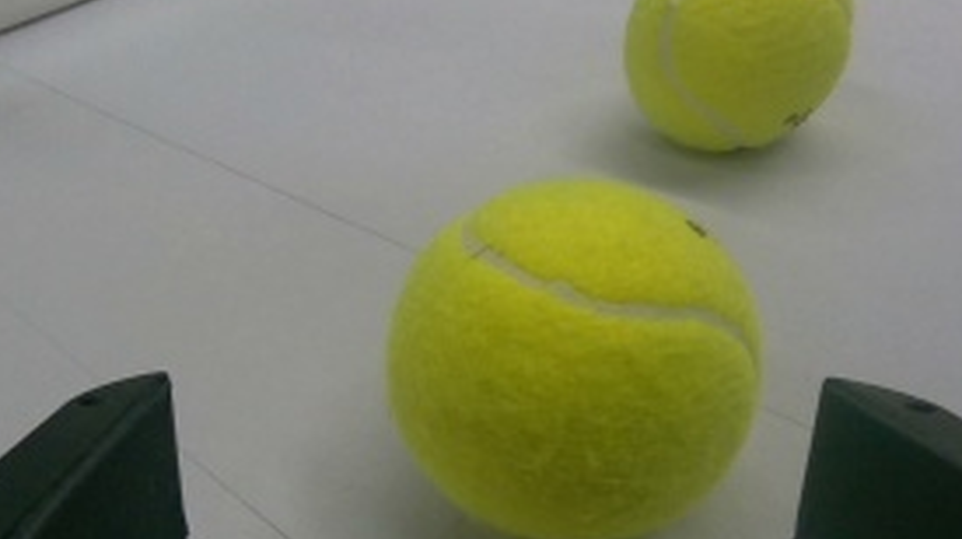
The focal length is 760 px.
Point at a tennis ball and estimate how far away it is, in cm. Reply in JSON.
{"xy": [575, 327], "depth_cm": 11.2}
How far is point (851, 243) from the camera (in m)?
0.213
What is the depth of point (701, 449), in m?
0.118
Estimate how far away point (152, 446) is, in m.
0.086
